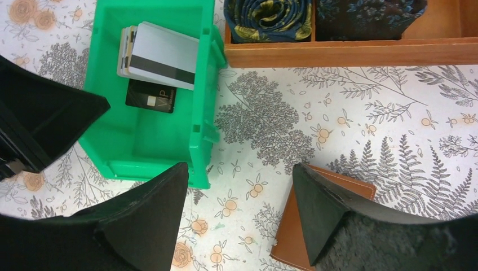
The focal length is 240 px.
Exercise: find the lateral displacement from the fingertips to the card holder at (284, 243). Answer in meters. A rough figure will do. Return JSON. Count right as positive.
Answer:
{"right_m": 0.05}
